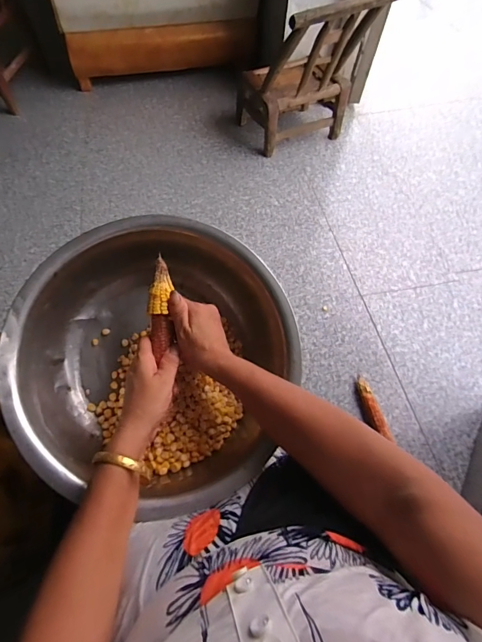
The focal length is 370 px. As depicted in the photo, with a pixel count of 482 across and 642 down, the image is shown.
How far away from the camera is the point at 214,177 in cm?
119.8

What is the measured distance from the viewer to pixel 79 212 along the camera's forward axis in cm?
110.5

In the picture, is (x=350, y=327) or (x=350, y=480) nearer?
(x=350, y=480)

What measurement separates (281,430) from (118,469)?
0.17 metres

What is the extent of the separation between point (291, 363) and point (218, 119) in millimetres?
1191

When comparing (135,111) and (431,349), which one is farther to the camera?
(135,111)

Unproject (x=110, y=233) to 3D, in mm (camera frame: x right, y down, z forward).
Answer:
(-164, -110, 437)

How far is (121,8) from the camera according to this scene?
111.4cm

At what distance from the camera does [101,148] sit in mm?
1217

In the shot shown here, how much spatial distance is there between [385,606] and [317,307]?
0.80 metres

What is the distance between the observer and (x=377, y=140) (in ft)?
4.28

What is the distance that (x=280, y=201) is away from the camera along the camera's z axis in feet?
3.83

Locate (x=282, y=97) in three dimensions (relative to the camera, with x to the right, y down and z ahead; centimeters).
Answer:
(13.3, -72.3, 111.2)

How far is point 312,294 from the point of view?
1.03 meters

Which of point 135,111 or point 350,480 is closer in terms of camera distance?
point 350,480

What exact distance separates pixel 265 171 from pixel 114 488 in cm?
110.4

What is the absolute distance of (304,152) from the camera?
1.26 m

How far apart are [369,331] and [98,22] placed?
4.481 ft

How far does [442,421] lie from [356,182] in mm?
746

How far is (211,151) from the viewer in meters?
1.24

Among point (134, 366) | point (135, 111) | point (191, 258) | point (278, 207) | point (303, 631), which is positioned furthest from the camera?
point (135, 111)

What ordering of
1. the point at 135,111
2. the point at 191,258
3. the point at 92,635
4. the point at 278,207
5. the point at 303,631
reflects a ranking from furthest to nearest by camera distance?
the point at 135,111 → the point at 278,207 → the point at 191,258 → the point at 92,635 → the point at 303,631

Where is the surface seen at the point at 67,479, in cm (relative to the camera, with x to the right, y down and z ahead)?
(-18.1, 16.1, 39.0)
